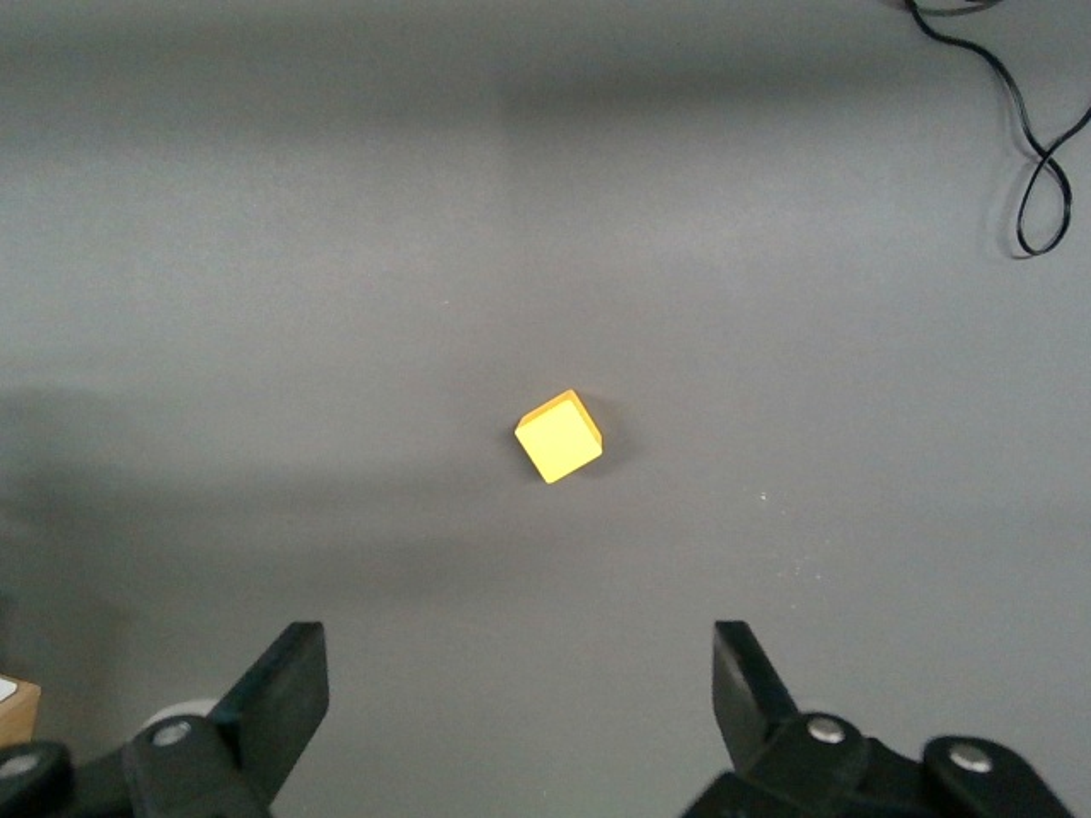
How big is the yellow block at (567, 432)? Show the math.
True size: about 5.6 cm
Edge pixels: (528, 456), (590, 419)
Apparent size = sqrt((590 - 528)^2 + (456 - 419)^2) = 72 px
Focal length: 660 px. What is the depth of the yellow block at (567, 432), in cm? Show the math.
Distance = focal length * true size / apparent size = 660 * 5.6 / 72 = 51.3 cm
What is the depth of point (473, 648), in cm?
60.1
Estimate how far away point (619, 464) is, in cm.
56.0
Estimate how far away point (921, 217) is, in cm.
50.8
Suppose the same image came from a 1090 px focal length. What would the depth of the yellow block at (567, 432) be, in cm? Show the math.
Distance = focal length * true size / apparent size = 1090 * 5.6 / 72 = 84.8 cm
